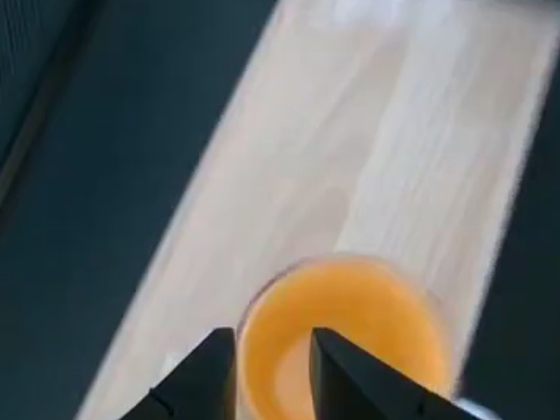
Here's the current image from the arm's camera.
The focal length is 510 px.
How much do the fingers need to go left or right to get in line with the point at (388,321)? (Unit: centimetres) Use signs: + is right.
6
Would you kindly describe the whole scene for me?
A pale, wood-grained surface runs diagonally through a slightly blurry view, with dark areas on both sides. A round orange object with a lighter patch inside rests on it near the bottom. Two black gripper fingers reach in from the lower edge, and a bit of something whitish shows at the lower right.
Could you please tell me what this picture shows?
It shows a round orange object on a pale wooden surface, with the dark fingers of a gripper in front of it.
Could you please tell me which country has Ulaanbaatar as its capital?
Mongolia
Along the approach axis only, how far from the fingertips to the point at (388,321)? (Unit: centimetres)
10
